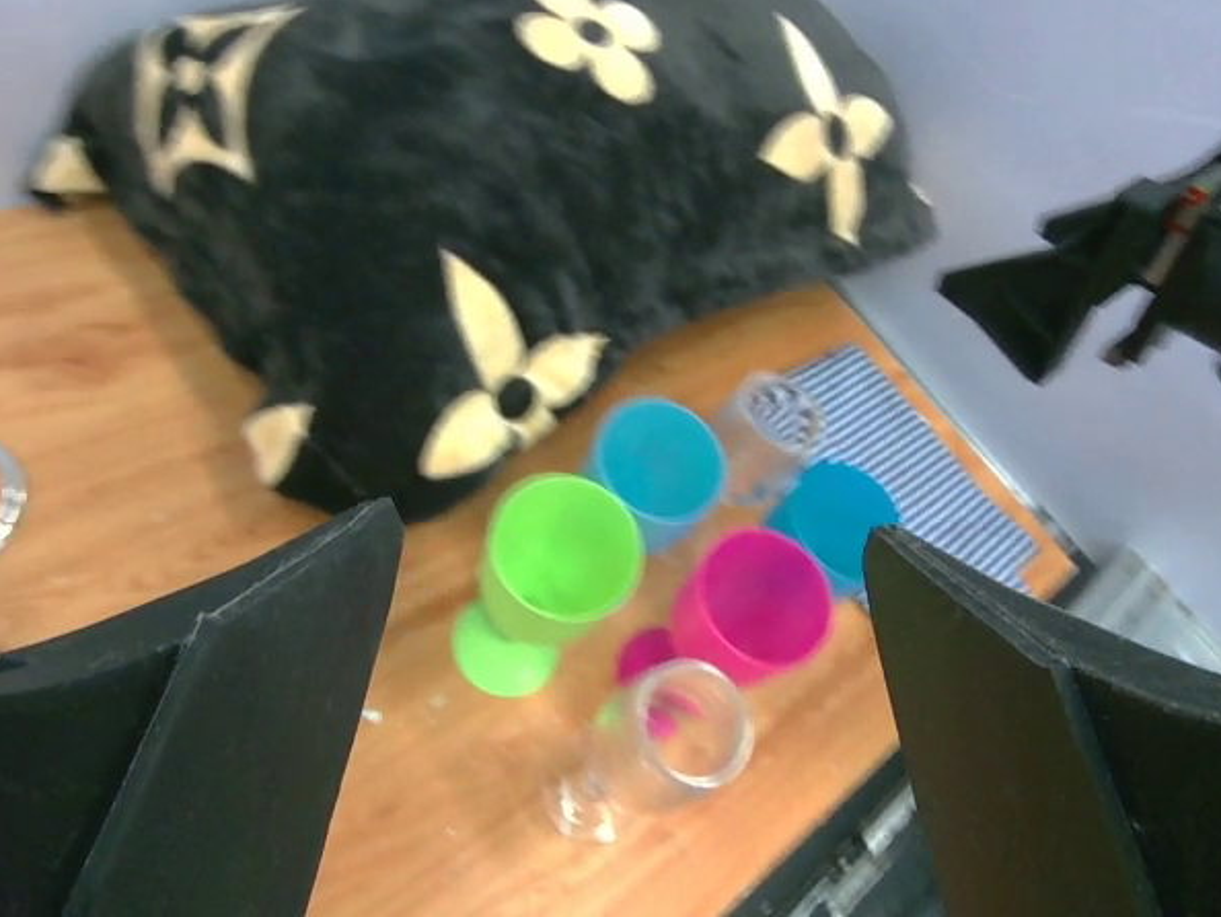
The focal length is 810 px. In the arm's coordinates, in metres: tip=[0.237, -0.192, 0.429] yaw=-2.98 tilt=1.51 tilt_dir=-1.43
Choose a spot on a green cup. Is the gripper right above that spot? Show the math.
Green cup: at (564, 552)
Spot straight below the gripper: (414, 857)
Gap right in the picture ≈ 0.051 m
Gap up in the picture ≈ 0.155 m
Picture right, in the arm's axes = (cos(yaw), sin(yaw)) = (cos(-2.98), sin(-2.98)) = (-0.987, -0.161)
Picture up, in the arm's axes = (-sin(yaw), cos(yaw)) = (0.161, -0.987)
Move = gap right · picture right + gap up · picture up = 0.051 · (-0.987, -0.161) + 0.155 · (0.161, -0.987) = (-0.025, -0.161) m
Target = tip + move = (0.237, -0.192) + (-0.025, -0.161) = (0.212, -0.353) m
Length of the move = √((-0.025)² + (-0.161)²) = 0.163 m
Lined up (within 0.02 m)? 0.163 ≥ 0.02, so no
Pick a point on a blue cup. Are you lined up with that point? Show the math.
Blue cup: at (658, 459)
Spot straight below the gripper: (414, 857)
Gap right in the picture ≈ 0.101 m
Gap up in the picture ≈ 0.215 m
Picture right, in the arm's axes = (cos(yaw), sin(yaw)) = (cos(-2.98), sin(-2.98)) = (-0.987, -0.161)
Picture up, in the arm's axes = (-sin(yaw), cos(yaw)) = (0.161, -0.987)
Move = gap right · picture right + gap up · picture up = 0.101 · (-0.987, -0.161) + 0.215 · (0.161, -0.987) = (-0.065, -0.228) m
Target = tip + move = (0.237, -0.192) + (-0.065, -0.228) = (0.172, -0.420) m
Length of the move = √((-0.065)² + (-0.228)²) = 0.237 m
Lined up (within 0.02 m)? 0.237 ≥ 0.02, so no
